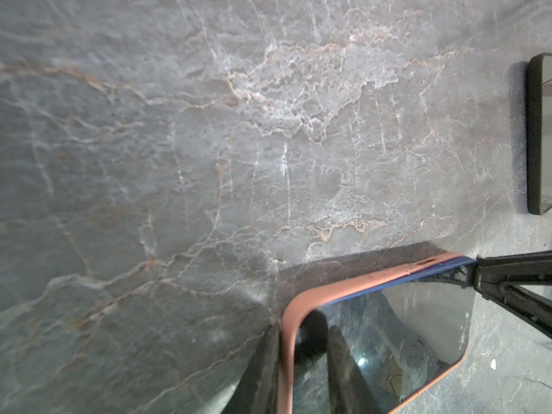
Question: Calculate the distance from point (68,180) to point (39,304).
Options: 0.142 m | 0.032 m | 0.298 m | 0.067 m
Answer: 0.032 m

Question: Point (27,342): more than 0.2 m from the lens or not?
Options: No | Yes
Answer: No

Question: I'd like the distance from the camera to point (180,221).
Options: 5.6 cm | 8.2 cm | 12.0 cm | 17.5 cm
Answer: 8.2 cm

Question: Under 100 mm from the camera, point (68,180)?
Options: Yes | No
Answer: Yes

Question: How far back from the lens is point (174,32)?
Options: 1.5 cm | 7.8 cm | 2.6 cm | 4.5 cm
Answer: 7.8 cm

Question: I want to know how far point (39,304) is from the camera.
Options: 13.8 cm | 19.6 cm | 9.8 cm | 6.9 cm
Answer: 6.9 cm

